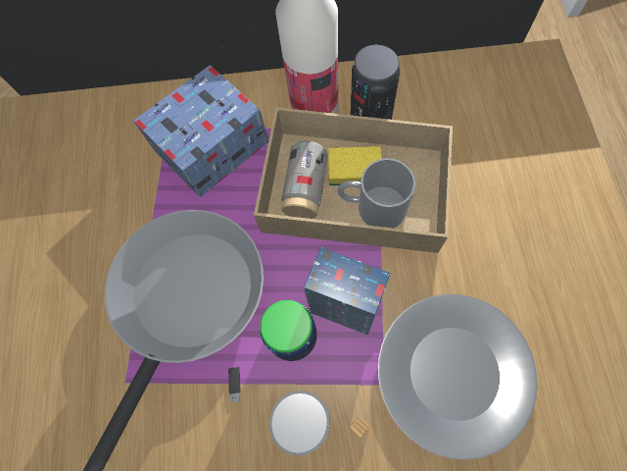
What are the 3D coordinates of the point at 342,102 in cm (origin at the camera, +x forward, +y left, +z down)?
(88.1, -5.5, -25.2)

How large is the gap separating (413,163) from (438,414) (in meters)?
0.421

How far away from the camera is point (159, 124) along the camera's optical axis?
76.6 centimetres

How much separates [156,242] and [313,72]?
1.230 feet

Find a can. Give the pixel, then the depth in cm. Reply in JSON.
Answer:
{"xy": [299, 423], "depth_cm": 65.3}

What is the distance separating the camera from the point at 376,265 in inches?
30.07

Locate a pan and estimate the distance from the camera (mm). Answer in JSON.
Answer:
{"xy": [177, 298], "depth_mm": 758}

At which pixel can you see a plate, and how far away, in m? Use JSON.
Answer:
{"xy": [458, 377], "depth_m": 0.691}

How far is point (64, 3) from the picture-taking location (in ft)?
2.886

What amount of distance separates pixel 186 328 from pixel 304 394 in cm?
21.5

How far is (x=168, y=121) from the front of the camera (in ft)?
2.517

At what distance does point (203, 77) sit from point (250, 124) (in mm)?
117

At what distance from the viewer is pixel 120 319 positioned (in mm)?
724

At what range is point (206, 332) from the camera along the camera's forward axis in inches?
29.01

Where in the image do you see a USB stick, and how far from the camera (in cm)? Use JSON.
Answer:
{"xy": [234, 384], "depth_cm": 70.3}

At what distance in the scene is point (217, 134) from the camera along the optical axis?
29.67 inches

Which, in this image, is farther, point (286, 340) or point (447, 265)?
point (447, 265)

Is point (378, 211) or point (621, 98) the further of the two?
point (621, 98)

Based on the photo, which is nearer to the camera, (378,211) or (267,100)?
(378,211)

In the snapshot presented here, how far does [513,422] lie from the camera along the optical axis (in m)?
0.653

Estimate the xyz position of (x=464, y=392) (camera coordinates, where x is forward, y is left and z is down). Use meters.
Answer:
(0.683, -0.227, 0.234)
